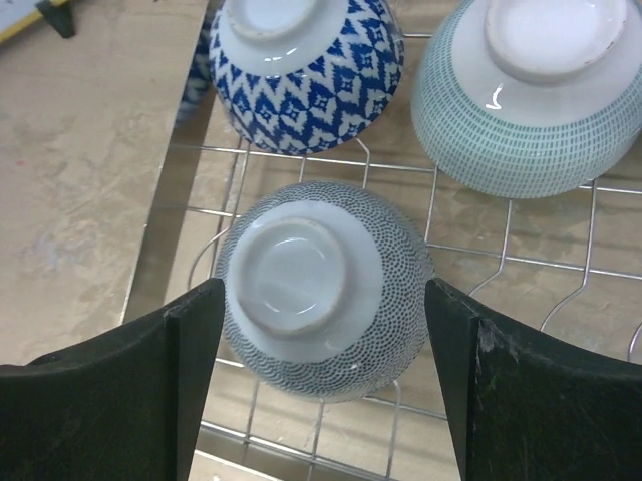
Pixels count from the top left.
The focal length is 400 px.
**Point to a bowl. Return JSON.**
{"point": [313, 279]}

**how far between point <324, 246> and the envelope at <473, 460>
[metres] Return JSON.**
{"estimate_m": null}

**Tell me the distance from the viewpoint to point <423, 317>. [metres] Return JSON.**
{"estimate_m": 0.175}

